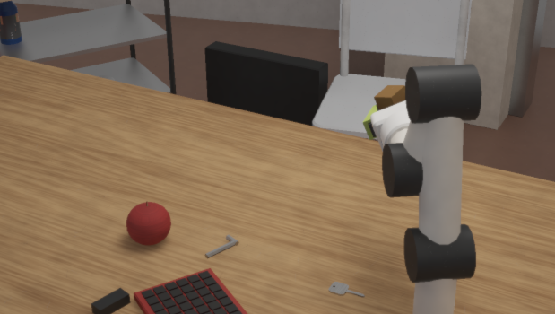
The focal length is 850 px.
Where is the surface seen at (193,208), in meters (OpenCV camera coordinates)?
(-0.153, 0.093, 1.539)

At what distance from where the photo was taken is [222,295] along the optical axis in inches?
50.71

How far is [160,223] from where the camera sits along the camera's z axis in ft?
4.610

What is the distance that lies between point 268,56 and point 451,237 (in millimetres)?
1859

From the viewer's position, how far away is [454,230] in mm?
1084

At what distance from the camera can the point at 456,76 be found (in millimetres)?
1028

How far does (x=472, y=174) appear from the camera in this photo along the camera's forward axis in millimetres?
1639

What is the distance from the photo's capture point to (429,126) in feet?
3.444

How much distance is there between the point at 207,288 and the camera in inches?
51.33

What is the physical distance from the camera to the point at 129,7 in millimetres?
2655

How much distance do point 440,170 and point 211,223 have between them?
21.71 inches

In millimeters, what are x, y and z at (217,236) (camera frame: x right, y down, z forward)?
(-103, 136, 1459)

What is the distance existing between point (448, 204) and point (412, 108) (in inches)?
5.19

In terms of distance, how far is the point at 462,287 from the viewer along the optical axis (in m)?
1.327

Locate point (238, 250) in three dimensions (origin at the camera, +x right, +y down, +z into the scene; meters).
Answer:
(-0.066, 0.157, 1.421)
